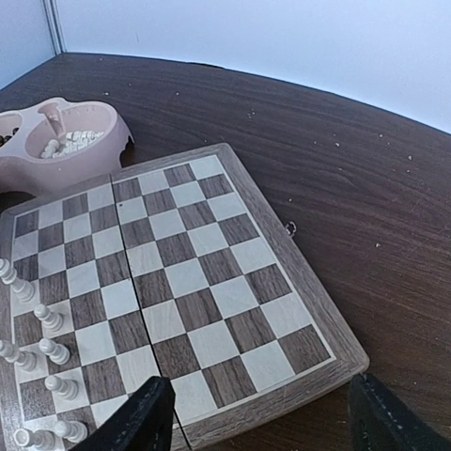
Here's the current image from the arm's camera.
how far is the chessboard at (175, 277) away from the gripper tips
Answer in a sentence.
The chessboard sits 17.5 centimeters from the gripper's fingertips.
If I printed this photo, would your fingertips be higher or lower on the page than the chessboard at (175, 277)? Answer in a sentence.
The fingertips are lower in the photo.
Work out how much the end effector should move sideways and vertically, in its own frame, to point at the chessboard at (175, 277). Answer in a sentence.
The gripper should go 6.9 centimeters left and 5.5 centimeters down.
